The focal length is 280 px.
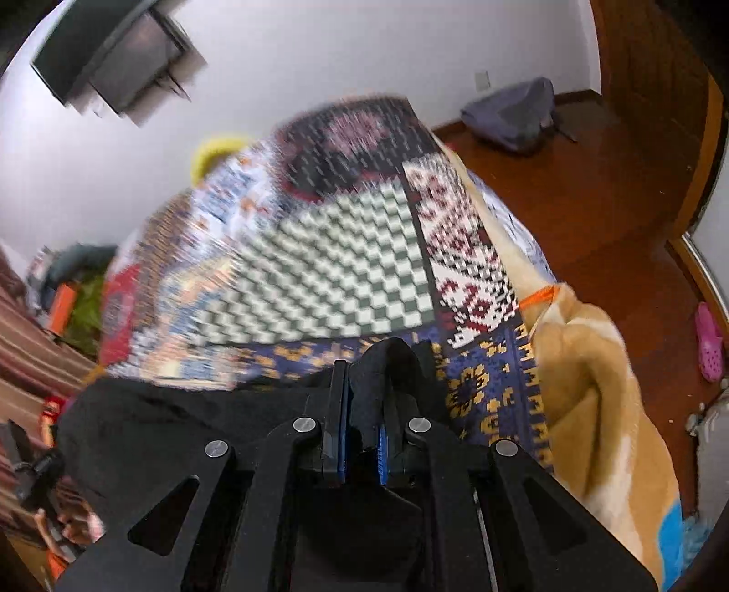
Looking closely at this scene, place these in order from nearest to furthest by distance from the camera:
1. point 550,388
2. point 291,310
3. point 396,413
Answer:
point 396,413 < point 550,388 < point 291,310

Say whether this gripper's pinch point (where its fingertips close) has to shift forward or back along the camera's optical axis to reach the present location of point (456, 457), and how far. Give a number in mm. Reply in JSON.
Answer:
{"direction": "back", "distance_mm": 68}

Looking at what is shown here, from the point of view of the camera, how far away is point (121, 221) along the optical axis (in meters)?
1.113

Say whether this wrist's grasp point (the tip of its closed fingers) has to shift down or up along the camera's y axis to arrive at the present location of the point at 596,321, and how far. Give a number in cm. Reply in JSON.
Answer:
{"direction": "up", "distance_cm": 2.1}

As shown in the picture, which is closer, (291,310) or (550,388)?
(550,388)

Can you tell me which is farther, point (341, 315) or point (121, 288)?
point (121, 288)

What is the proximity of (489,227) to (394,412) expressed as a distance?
0.263 m

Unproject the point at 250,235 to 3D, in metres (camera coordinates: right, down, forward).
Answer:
(-0.161, -0.100, 0.401)

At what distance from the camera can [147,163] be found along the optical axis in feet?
3.073

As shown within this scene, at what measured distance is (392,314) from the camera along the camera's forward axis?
0.270 m

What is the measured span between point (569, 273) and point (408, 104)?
0.652 meters

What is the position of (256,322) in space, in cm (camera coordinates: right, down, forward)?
(-11.4, 2.5, 30.9)

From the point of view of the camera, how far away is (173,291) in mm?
418

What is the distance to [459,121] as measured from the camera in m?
1.087

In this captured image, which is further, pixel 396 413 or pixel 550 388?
pixel 550 388

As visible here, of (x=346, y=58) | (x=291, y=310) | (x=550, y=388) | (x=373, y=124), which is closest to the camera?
(x=550, y=388)

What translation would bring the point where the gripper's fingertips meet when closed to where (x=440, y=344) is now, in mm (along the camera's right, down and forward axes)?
(70, 0, 100)

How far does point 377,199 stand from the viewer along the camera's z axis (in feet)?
1.139

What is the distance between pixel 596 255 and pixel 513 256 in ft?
2.320

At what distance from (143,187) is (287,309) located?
1.339m

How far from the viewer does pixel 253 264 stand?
1.216 feet

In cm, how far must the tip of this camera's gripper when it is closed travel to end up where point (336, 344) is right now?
14.1

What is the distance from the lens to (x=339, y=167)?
38.9cm

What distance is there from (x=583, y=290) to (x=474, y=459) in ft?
2.762

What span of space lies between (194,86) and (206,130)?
22.3 cm

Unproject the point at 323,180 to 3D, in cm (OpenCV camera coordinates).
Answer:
(-4.8, -17.8, 38.9)

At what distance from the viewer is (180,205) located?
1.713 ft
